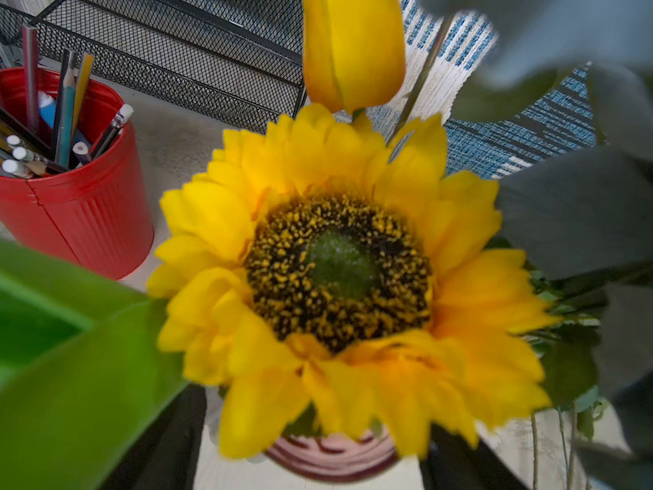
<question>wrist camera vertical offset from the tool axis to the yellow tulip at <354, 41>
[1] 94 mm down
[2] 94 mm up</question>
<answer>[2] 94 mm up</answer>
<question>Is the yellow tulip at <354, 41> further left than the gripper is?
[1] No
[2] Yes</question>
<answer>[1] No</answer>
<question>How far to go forward till I'm level with the yellow tulip at <354, 41>?
[1] 32 mm
[2] 18 mm</question>
<answer>[1] 32 mm</answer>
